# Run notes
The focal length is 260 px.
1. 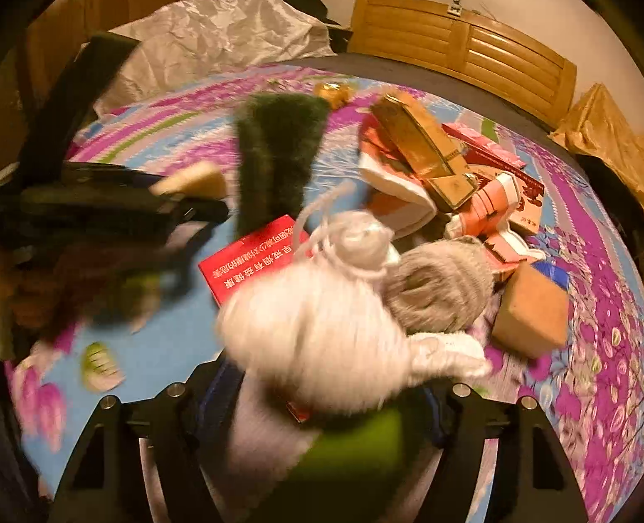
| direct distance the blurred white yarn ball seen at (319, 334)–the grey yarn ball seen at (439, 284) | 55 mm |
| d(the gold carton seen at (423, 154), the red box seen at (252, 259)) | 115 mm |
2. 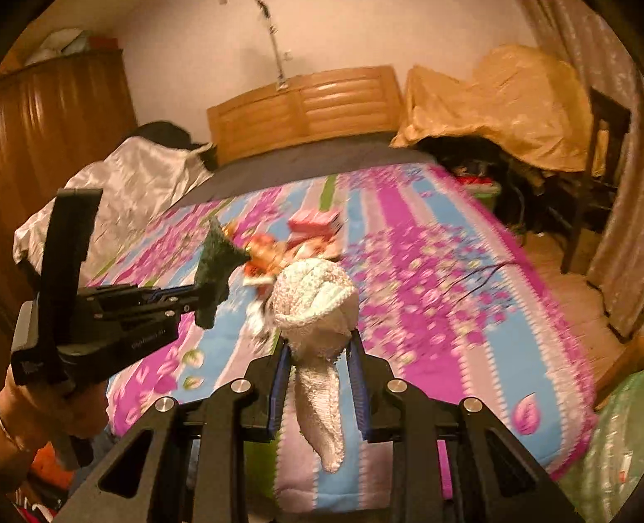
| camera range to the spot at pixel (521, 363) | 222 mm |
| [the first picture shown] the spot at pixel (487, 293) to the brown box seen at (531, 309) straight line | 33 mm |
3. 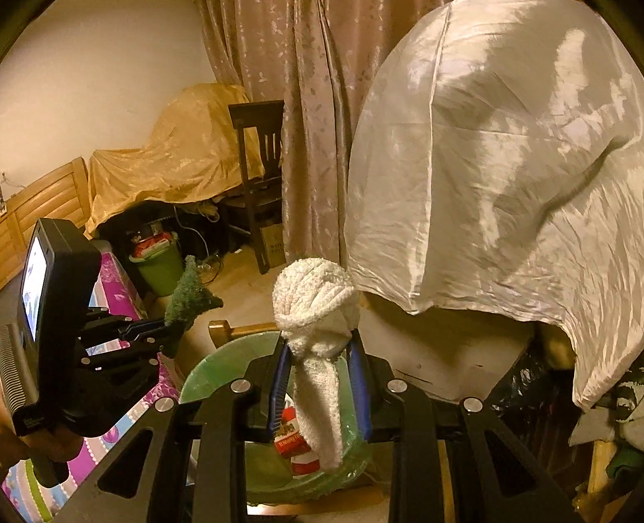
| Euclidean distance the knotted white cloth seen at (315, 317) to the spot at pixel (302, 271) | 22 mm |
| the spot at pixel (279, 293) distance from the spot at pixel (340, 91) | 1150 mm |
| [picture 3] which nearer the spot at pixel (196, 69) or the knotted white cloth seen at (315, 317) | the knotted white cloth seen at (315, 317) |
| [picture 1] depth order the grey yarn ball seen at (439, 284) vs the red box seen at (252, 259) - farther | the red box |
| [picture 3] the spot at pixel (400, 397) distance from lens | 72 mm |
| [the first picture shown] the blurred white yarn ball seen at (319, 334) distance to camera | 74 mm |
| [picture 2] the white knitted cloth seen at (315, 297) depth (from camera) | 109 mm |
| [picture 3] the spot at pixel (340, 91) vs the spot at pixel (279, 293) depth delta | 843 mm |
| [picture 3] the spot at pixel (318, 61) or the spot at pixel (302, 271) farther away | the spot at pixel (318, 61) |
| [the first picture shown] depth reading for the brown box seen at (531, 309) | 99 mm |
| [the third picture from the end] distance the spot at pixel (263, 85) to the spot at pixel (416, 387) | 674 mm |
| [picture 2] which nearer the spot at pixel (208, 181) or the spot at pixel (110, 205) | the spot at pixel (110, 205) |
